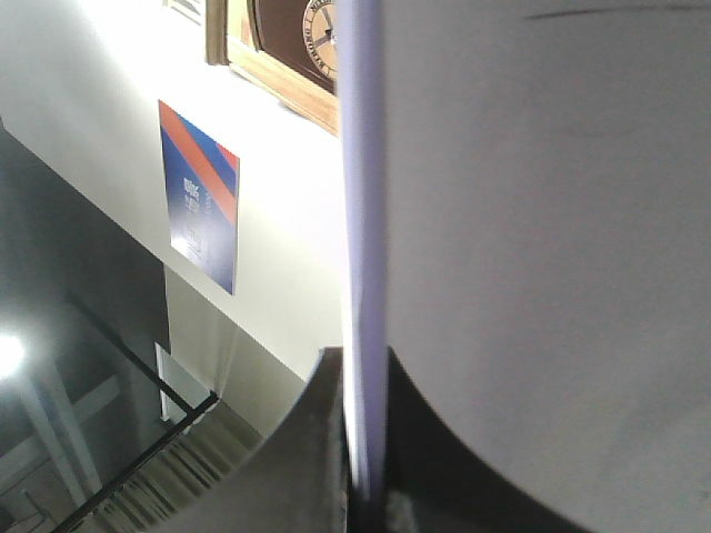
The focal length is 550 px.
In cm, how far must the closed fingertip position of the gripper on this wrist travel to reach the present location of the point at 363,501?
2.9

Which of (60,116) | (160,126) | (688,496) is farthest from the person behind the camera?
(60,116)

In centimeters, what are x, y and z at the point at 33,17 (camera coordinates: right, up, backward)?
(-93.9, 68.1, -163.8)

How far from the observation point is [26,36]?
5.654 feet

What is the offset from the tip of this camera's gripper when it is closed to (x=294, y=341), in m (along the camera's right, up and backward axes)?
(-0.173, -0.249, -1.520)

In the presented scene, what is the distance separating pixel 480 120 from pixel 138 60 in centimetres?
138.4

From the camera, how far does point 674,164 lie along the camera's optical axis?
0.742 feet

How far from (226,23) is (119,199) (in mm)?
965

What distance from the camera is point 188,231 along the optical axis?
1.699 metres

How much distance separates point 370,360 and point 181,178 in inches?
61.13

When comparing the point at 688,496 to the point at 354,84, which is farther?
the point at 688,496

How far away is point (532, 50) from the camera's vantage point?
231 mm

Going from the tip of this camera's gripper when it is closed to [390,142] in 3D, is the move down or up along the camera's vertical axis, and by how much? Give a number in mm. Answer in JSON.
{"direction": "up", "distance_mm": 77}

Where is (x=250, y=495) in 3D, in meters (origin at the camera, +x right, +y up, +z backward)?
(-0.012, -0.029, -0.065)

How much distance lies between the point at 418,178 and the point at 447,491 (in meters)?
0.196

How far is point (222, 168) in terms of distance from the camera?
1413 millimetres

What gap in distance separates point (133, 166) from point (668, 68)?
1.693 meters

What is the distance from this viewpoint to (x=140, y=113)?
152.8cm

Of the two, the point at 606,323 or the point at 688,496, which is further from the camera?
the point at 688,496

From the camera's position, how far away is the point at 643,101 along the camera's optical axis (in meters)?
0.228

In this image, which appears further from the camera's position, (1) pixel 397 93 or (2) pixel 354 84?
(1) pixel 397 93

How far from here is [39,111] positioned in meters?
1.928

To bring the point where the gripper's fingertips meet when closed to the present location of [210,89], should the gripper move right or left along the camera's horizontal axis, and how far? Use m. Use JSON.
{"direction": "left", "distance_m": 0.332}

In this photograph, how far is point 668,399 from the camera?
0.259 metres

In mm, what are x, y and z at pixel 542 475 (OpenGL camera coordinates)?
(94, -113, -276)

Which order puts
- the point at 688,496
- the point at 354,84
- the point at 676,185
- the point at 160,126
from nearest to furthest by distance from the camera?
the point at 354,84 → the point at 676,185 → the point at 688,496 → the point at 160,126

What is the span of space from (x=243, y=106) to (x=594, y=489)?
44.17 inches
